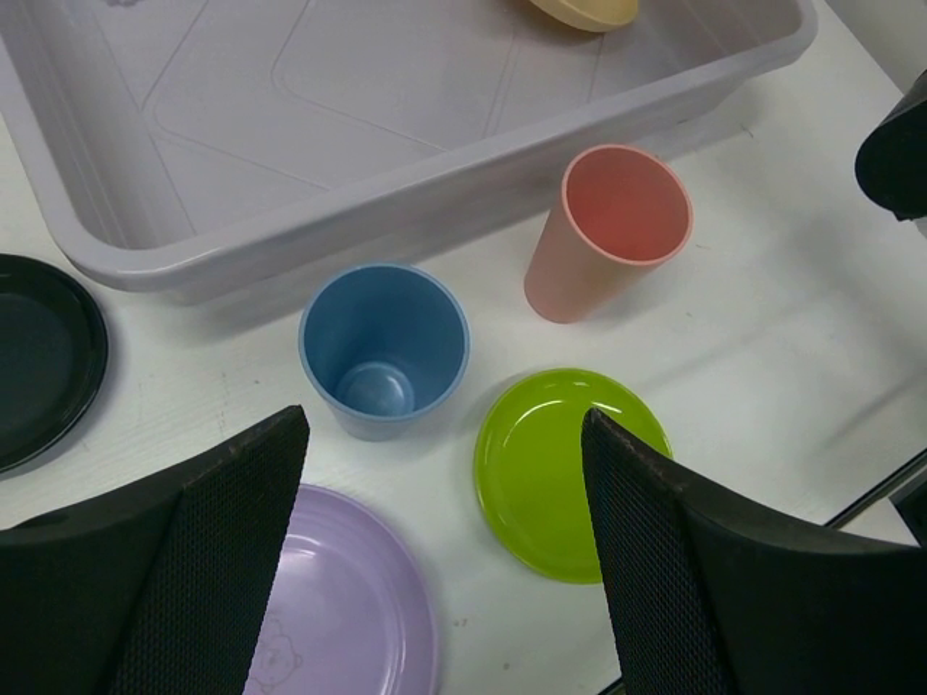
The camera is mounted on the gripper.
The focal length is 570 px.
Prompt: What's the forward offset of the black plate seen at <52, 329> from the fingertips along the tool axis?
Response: The axial distance from the jaws to the black plate seen at <52, 329> is 0.166 metres.

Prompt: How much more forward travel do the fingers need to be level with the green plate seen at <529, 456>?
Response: Looking down the gripper's axis, the fingertips are behind the green plate seen at <529, 456> by 0.123 metres.

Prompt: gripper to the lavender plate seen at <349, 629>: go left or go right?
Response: With the gripper as reference, the lavender plate seen at <349, 629> sits to the left.

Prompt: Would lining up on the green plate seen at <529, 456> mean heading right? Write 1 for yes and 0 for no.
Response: 1

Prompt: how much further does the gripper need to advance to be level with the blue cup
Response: The fingertips would come level with the blue cup after a forward move of 0.167 metres.

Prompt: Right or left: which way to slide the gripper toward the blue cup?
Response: Relative to the end effector, the blue cup falls on the left.

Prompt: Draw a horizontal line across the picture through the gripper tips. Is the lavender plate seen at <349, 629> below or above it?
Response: In the picture, the lavender plate seen at <349, 629> is below the gripper tips.

